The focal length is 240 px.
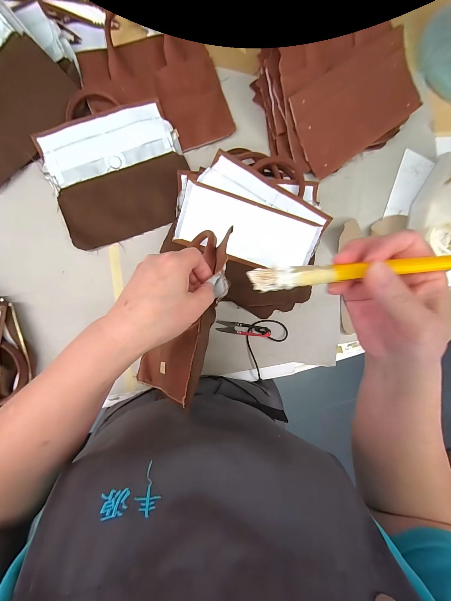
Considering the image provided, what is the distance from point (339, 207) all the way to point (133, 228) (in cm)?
42.1

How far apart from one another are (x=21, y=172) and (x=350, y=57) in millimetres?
634

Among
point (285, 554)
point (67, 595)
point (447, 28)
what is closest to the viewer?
point (67, 595)

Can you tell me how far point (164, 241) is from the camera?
1.454 ft

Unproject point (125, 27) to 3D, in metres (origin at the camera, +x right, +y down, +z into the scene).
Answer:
(-0.194, -0.529, 0.460)

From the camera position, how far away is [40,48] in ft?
1.31

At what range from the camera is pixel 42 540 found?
0.13 m

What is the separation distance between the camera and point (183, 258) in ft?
0.72

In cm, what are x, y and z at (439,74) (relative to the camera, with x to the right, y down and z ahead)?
(43.6, -46.1, 48.3)

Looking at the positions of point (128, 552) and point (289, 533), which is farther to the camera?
point (289, 533)

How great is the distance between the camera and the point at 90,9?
1.446ft

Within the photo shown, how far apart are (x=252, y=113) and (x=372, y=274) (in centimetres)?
46.5

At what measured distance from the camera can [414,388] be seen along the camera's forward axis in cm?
21.0

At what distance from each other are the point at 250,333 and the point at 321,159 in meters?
0.37

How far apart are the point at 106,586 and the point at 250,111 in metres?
0.64

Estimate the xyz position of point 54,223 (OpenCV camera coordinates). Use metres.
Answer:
(-0.314, -0.141, 0.435)

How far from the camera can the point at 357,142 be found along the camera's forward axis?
468 mm

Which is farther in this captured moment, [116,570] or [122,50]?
[122,50]

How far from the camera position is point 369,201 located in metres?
0.49

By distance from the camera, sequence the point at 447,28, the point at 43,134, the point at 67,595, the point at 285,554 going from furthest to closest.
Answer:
the point at 447,28, the point at 43,134, the point at 285,554, the point at 67,595

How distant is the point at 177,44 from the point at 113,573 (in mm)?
708

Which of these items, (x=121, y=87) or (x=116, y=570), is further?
(x=121, y=87)

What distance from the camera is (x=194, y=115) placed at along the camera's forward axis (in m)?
0.45
